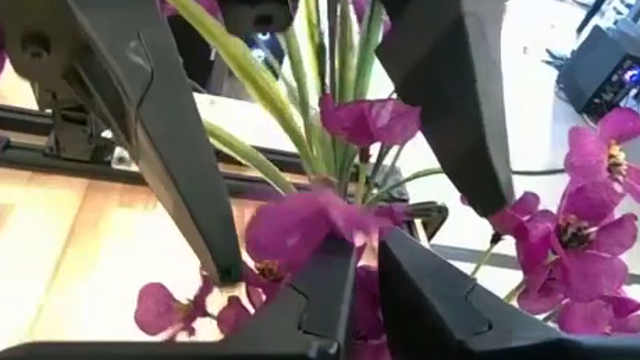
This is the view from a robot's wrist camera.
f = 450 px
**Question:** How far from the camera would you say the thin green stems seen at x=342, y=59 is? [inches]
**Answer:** Its depth is about 5.6 in.

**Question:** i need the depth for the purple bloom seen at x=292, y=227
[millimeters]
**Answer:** Maybe 104 mm.

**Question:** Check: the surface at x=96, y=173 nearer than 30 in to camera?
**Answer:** Yep

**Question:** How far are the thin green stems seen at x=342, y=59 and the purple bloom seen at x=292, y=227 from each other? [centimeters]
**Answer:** The distance is about 6.4 cm.

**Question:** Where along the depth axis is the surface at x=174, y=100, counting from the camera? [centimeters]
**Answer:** Roughly 8.5 cm.

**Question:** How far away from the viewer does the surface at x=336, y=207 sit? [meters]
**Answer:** Estimated at 0.106 m.

